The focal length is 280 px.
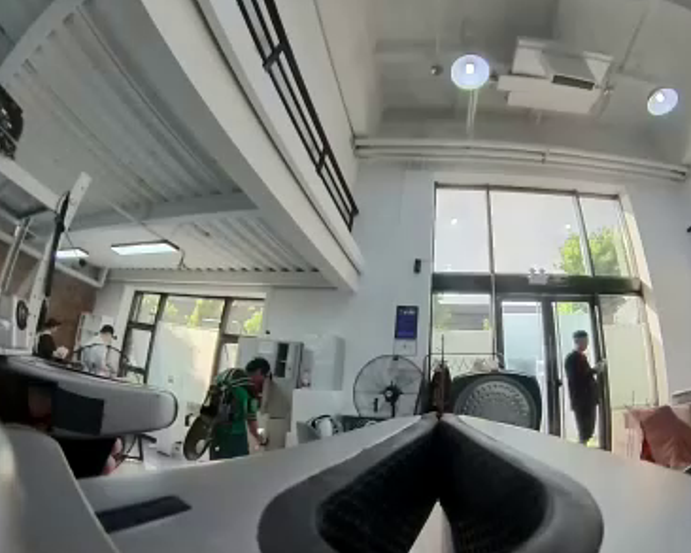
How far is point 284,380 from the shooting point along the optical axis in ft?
11.19

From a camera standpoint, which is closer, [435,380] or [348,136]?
[435,380]

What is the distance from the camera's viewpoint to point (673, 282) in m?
2.48

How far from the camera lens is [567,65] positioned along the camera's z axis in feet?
7.80

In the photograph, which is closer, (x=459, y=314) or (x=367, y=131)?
(x=459, y=314)

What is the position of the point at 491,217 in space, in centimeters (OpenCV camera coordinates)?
(228.9, -97.2, 409.7)

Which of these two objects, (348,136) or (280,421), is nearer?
(280,421)

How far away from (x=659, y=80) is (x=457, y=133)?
3.86 meters

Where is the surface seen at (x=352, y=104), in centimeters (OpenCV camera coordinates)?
(-2.7, -259.2, 406.7)

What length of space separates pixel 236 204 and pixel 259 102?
100.5 centimetres

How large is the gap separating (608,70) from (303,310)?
6.16 meters

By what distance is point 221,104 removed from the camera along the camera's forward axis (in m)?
1.52

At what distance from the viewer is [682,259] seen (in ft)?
8.18

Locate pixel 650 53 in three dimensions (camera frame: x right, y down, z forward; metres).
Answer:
(4.367, -3.725, 2.068)

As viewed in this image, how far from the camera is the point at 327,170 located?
344.8 cm

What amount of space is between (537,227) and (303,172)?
368.8 centimetres

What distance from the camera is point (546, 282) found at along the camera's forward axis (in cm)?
344.4

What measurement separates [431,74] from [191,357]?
19.939 feet

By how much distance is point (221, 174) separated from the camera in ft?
7.84

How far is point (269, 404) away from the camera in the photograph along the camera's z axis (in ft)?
11.02

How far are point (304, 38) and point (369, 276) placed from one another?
3.02 metres
